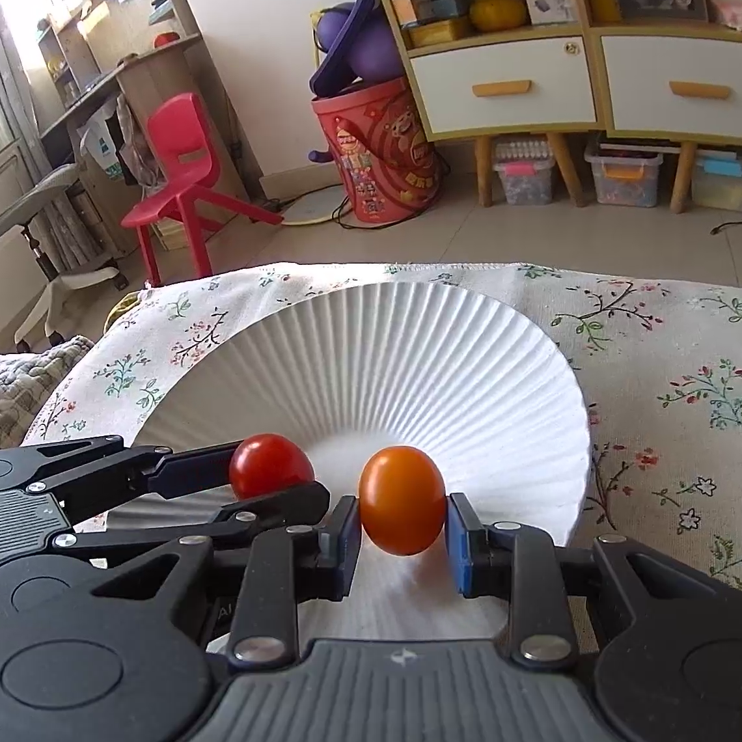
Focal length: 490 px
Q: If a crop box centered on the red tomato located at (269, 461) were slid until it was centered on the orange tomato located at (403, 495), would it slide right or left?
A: Right
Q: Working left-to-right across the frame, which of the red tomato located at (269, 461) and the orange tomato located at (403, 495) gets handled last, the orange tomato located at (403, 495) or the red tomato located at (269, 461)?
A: The orange tomato
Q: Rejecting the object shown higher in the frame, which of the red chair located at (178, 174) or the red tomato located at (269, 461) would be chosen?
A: The red tomato
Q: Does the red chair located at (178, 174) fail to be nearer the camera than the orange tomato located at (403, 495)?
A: Yes
